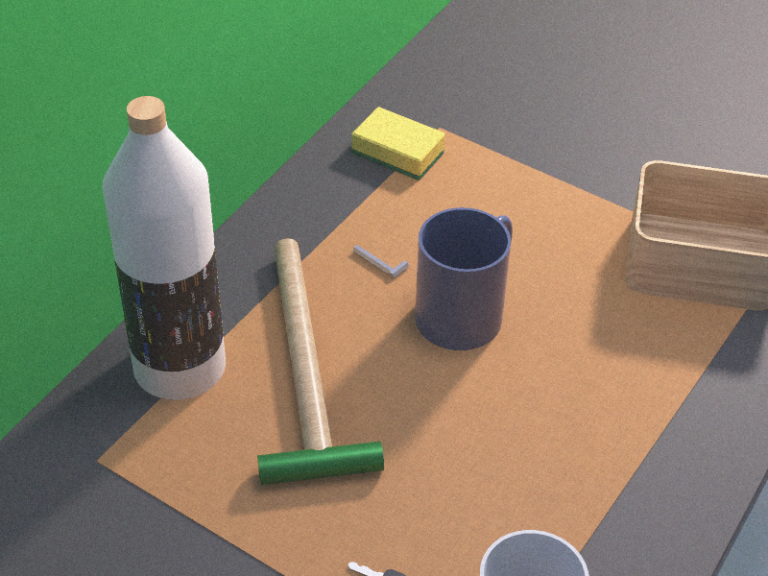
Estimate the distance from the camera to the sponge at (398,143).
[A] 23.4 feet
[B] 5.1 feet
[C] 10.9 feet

B

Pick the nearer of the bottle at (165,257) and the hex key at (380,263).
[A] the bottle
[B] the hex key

A

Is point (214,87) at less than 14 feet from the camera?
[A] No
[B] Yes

B

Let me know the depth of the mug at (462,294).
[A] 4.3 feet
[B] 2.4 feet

A

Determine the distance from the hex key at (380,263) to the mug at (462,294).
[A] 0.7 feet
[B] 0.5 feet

B

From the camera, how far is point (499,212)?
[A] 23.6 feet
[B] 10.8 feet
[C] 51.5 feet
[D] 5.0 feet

D

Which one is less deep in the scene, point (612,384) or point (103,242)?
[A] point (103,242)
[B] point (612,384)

B

